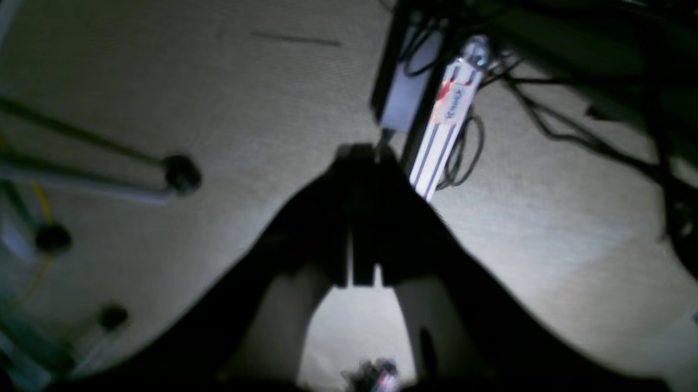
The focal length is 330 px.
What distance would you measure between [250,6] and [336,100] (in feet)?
0.677

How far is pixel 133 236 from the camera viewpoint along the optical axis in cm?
83.2

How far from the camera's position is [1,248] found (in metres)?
0.865

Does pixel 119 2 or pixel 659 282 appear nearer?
pixel 119 2

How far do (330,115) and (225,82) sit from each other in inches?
7.83

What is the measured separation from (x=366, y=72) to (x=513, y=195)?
1.316 ft

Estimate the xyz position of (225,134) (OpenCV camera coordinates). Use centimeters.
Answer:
(-24.7, -12.3, 67.4)

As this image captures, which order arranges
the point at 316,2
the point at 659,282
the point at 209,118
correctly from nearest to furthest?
the point at 316,2 < the point at 209,118 < the point at 659,282

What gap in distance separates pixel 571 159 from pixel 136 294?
1155mm

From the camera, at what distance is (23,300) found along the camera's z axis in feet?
3.228

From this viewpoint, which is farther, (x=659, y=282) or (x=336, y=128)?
(x=659, y=282)

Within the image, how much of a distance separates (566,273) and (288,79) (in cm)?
80.7

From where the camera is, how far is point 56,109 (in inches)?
25.88

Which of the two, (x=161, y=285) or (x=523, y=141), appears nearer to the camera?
(x=523, y=141)

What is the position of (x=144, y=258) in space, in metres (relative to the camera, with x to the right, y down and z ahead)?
(-0.531, 0.165, 0.874)

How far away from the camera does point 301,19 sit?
558mm

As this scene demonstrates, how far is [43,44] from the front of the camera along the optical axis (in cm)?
59.5

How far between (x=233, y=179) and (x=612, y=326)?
1.135 metres

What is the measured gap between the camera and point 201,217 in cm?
79.3

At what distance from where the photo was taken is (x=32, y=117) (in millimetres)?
668

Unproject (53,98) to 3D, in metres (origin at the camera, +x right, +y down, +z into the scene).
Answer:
(-0.562, -0.186, 0.646)

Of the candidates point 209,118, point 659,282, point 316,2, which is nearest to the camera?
point 316,2

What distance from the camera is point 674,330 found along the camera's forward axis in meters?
0.918
